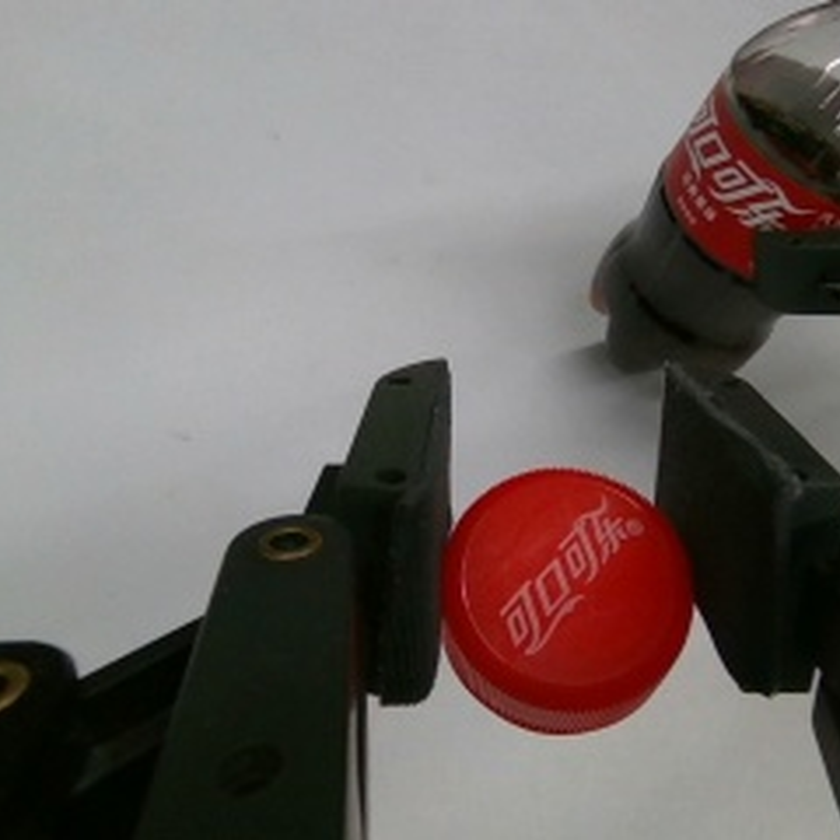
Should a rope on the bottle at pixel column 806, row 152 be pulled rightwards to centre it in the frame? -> No
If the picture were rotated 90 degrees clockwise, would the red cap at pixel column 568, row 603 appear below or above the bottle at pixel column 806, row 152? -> Above
